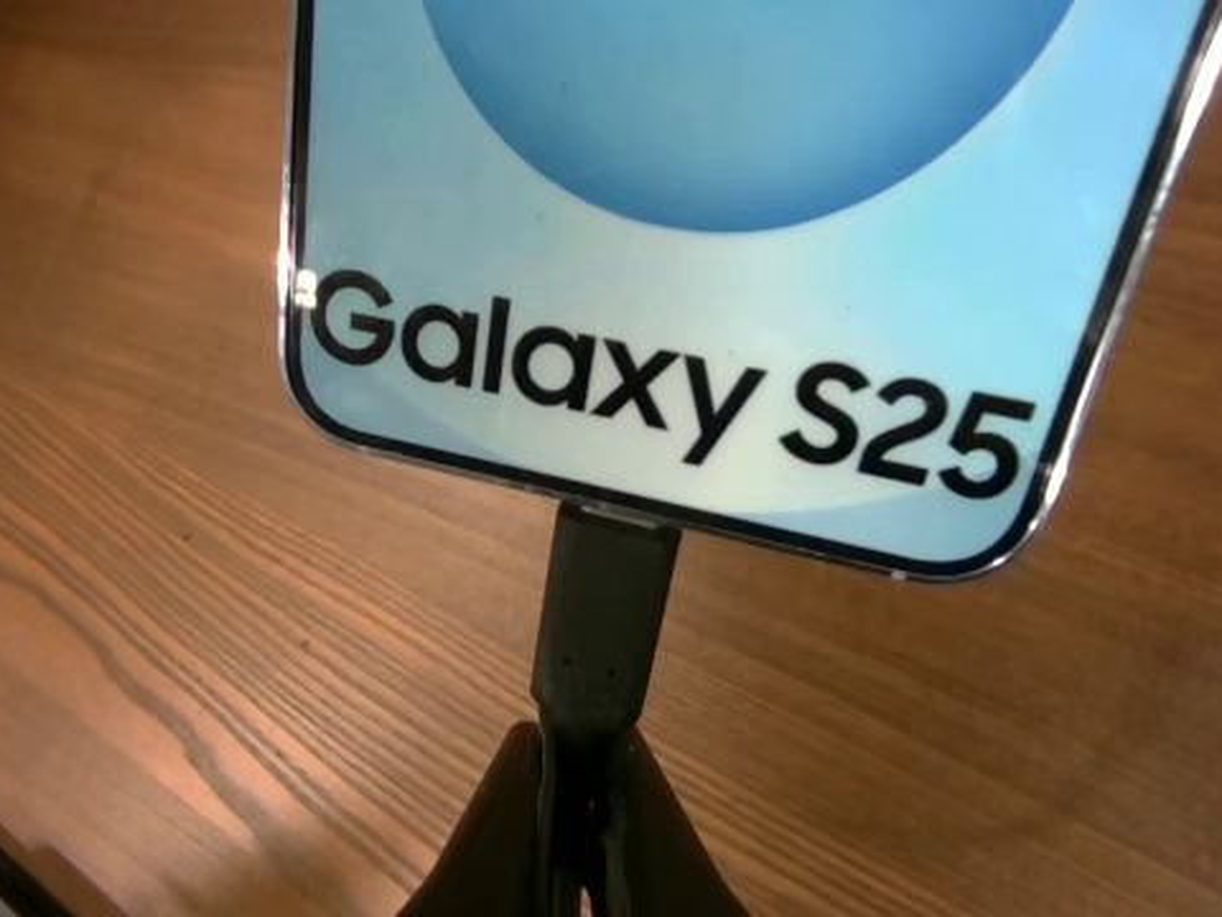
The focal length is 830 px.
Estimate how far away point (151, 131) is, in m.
0.55
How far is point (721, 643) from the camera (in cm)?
34.3
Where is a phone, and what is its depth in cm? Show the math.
Position in the image: (714, 255)
Endpoints: (283, 290), (1129, 290)
Span in pixels = 1129 - 283 = 846 px
Physical span: about 7.0 cm
Depth = focal length * physical span / span in pixels = 830 * 7.0 / 846 = 6.9 cm
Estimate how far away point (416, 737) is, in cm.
38.1
